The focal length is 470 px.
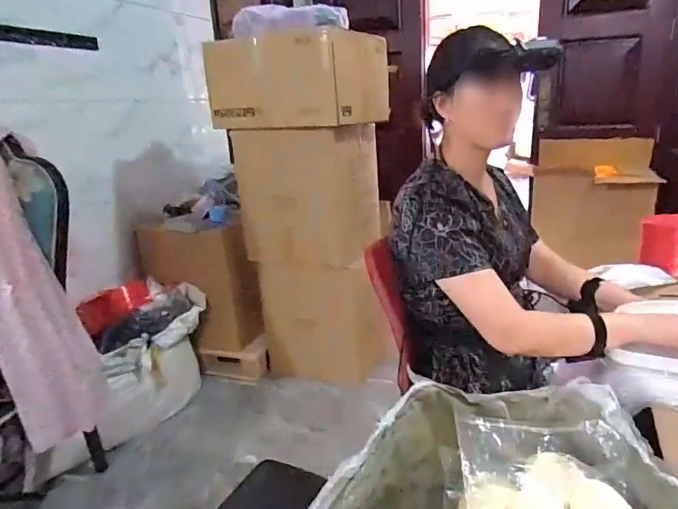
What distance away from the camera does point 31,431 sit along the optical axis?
49.44 inches

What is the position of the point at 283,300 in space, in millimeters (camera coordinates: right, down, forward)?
(-215, 182, 1889)

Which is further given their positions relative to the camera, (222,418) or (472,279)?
(222,418)

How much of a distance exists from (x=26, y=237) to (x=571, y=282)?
1364 mm

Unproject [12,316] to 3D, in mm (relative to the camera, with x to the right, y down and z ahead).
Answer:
(-808, 153, 1249)

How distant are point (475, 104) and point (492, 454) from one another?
0.600 metres

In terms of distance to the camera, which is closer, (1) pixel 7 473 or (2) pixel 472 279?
(2) pixel 472 279

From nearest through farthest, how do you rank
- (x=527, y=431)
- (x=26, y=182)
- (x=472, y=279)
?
(x=527, y=431) < (x=472, y=279) < (x=26, y=182)

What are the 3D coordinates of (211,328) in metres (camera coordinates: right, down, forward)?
(-0.506, 0.298, 1.946)

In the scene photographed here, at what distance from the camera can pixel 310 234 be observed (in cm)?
177.1

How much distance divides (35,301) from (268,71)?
3.194 feet

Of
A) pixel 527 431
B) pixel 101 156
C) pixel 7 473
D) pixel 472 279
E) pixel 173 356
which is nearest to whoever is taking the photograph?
pixel 527 431

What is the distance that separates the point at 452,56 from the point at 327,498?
0.756 meters

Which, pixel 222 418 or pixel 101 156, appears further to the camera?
pixel 101 156

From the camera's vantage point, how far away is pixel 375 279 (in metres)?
0.908

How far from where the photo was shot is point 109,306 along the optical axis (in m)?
1.731

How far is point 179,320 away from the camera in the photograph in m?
1.801

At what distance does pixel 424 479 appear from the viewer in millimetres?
709

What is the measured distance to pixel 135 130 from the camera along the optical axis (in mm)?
2251

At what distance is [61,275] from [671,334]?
56.95 inches

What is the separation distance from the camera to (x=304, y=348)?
6.164 ft

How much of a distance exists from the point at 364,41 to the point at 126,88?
118.2 centimetres

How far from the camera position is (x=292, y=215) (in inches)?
70.15
